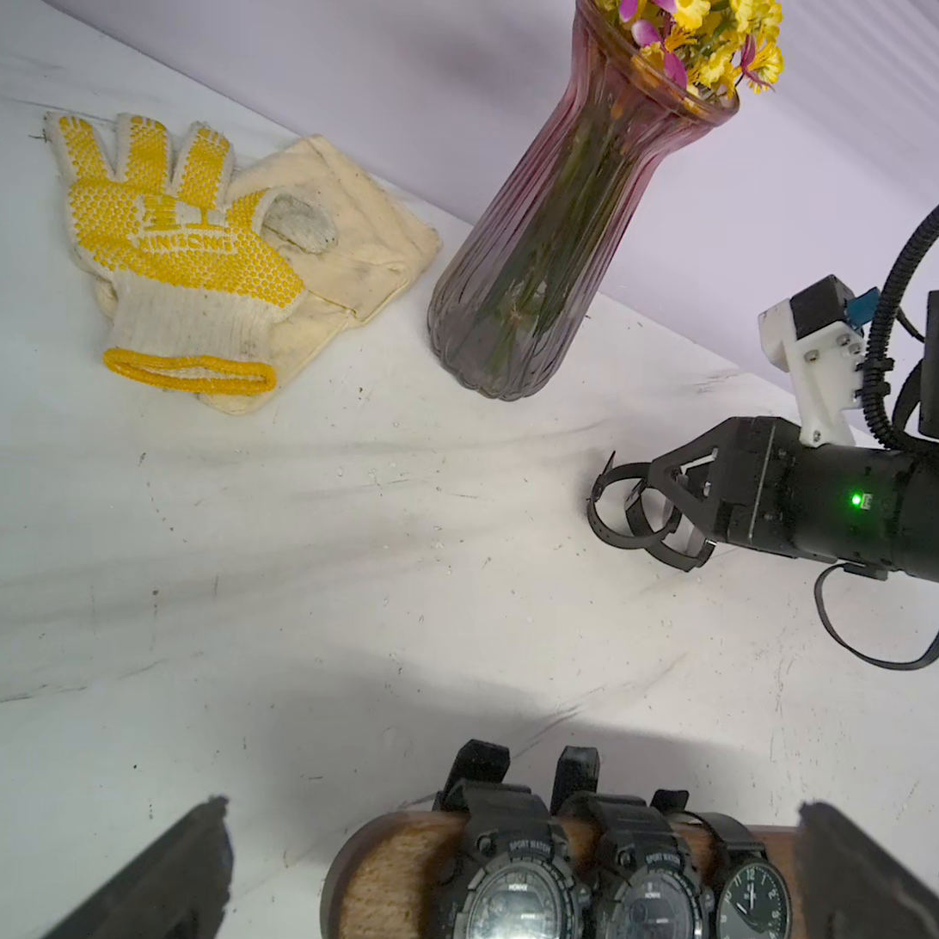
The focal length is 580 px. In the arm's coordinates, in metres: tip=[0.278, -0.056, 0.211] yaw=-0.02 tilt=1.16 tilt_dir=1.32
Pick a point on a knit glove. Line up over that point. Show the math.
Knit glove: pixel (199, 288)
Where the gripper would land: (350, 895)
Gap right in the image ≈ -0.116 m
Gap up in the image ≈ 0.264 m
Image right, in the arm's axes = (cos(yaw), sin(yaw)) = (cos(-0.02), sin(-0.02)) = (1.000, -0.020)
Image up, in the arm's axes = (-sin(yaw), cos(yaw)) = (0.020, 1.000)
Move = gap right × image right + gap up × image up = -0.116 × (1.000, -0.020) + 0.264 × (0.020, 1.000) = (-0.111, 0.266) m
Target = tip + move = (0.278, -0.056) + (-0.111, 0.266) = (0.167, 0.210) m
Length of the move = √((-0.111)² + 0.266²) = 0.288 m
Lined up before the move (within 0.02 m)? 0.288 ≥ 0.02, so no
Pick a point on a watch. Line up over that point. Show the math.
Watch: pixel (508, 897)
Where the gripper would land: (350, 895)
Gap right in the image ≈ 0.046 m
Gap up in the image ≈ 0.000 m
Image right, in the arm's axes = (cos(yaw), sin(yaw)) = (cos(-0.02), sin(-0.02)) = (1.000, -0.020)
Image up, in the arm's axes = (-sin(yaw), cos(yaw)) = (0.020, 1.000)
Move = gap right × image right + gap up × image up = 0.046 × (1.000, -0.020) + 0.000 × (0.020, 1.000) = (0.046, -0.001) m
Target = tip + move = (0.278, -0.056) + (0.046, -0.001) = (0.324, -0.057) m
Length of the move = √(0.046² + (-0.001)²) = 0.046 m
Lined up before the move (within 0.02 m)? 0.046 ≥ 0.02, so no
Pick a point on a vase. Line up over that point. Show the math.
Vase: pixel (513, 295)
Where the gripper would land: (350, 895)
Gap right in the image ≈ 0.051 m
Gap up in the image ≈ 0.304 m
Image right, in the arm's axes = (cos(yaw), sin(yaw)) = (cos(-0.02), sin(-0.02)) = (1.000, -0.020)
Image up, in the arm's axes = (-sin(yaw), cos(yaw)) = (0.020, 1.000)
Move = gap right × image right + gap up × image up = 0.051 × (1.000, -0.020) + 0.304 × (0.020, 1.000) = (0.057, 0.303) m
Target = tip + move = (0.278, -0.056) + (0.057, 0.303) = (0.335, 0.247) m
Length of the move = √(0.057² + 0.303²) = 0.308 m
Lined up before the move (within 0.02 m)? 0.308 ≥ 0.02, so no
